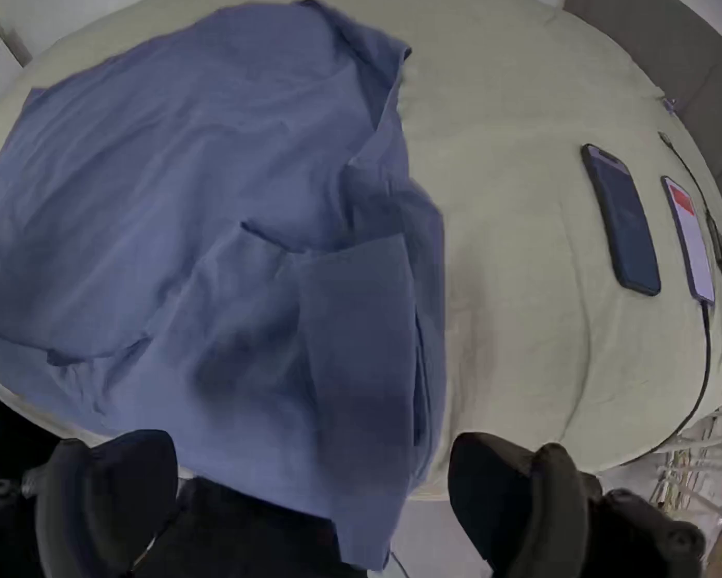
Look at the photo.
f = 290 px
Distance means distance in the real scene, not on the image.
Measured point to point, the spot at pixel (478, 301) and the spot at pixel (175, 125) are 253 mm apart.
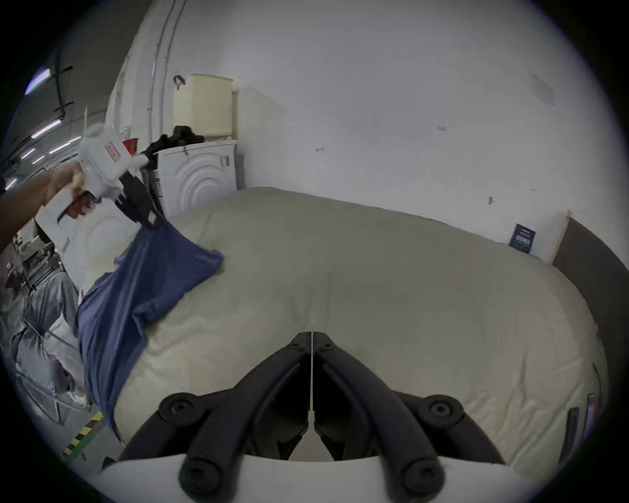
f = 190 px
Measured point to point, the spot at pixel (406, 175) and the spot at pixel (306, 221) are 590 mm apart.
